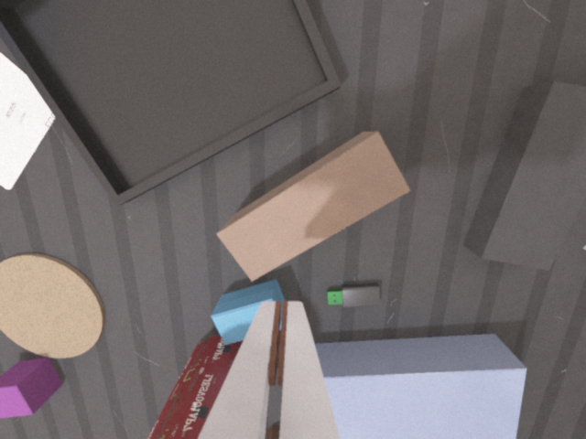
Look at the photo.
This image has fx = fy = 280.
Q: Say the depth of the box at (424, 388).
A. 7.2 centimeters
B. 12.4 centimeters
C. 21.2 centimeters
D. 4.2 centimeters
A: C
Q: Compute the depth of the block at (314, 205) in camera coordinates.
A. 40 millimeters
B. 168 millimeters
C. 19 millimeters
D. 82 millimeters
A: B
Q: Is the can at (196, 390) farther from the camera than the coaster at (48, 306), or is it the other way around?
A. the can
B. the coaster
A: B
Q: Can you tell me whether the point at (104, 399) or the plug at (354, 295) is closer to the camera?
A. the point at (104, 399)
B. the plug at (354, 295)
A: B
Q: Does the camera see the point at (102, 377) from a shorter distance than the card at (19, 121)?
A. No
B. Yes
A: A
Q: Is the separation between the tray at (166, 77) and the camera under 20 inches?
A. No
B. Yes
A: B
